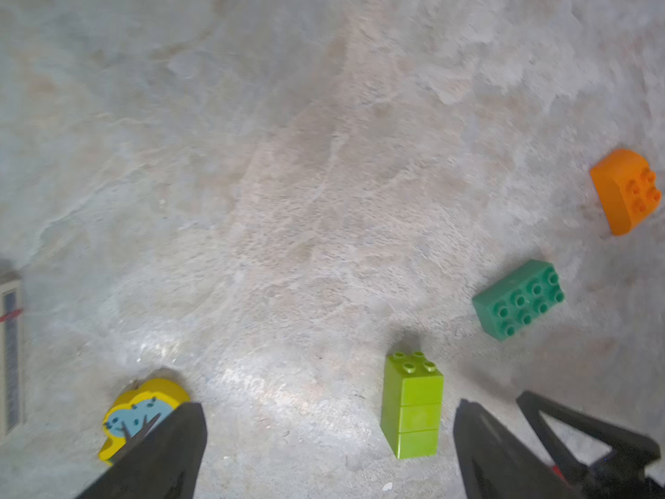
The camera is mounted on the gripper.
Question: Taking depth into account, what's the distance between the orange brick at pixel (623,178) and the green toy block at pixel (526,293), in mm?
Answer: Roughly 117 mm.

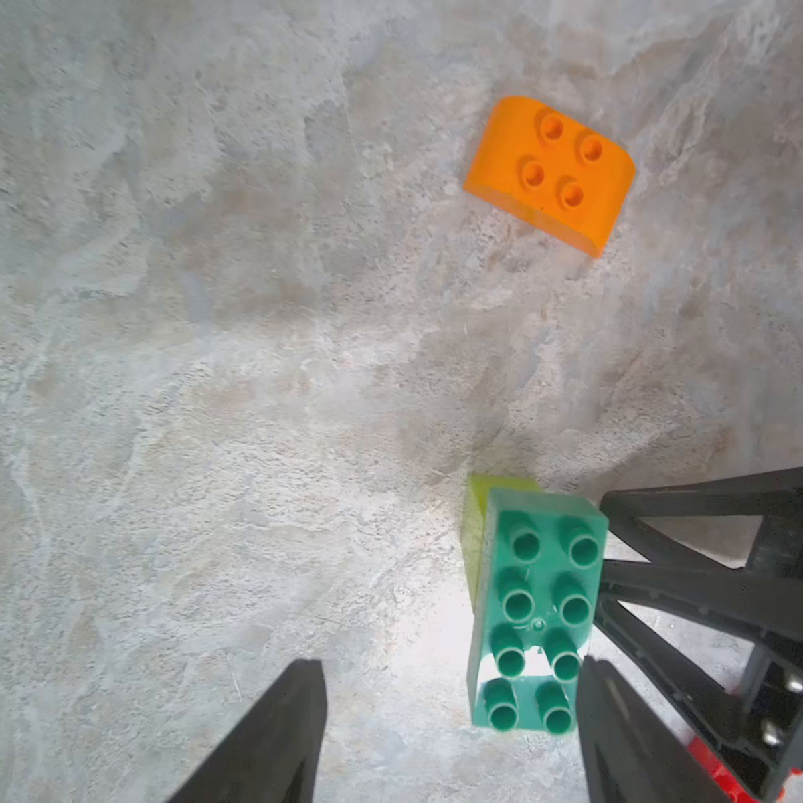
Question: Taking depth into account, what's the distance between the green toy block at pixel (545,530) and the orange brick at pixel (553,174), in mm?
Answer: Roughly 118 mm.

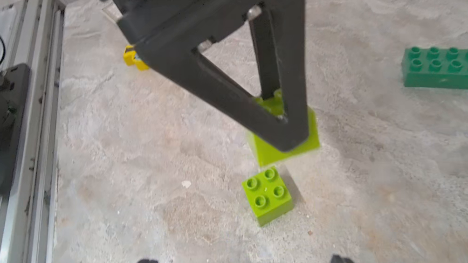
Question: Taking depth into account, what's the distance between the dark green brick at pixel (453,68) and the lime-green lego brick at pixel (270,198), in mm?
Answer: Roughly 202 mm.

